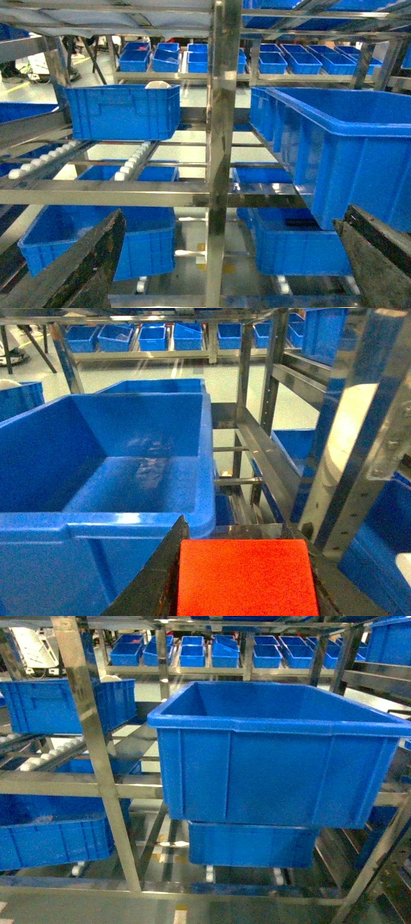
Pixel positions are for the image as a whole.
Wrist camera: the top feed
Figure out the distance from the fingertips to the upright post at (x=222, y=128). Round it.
14 inches

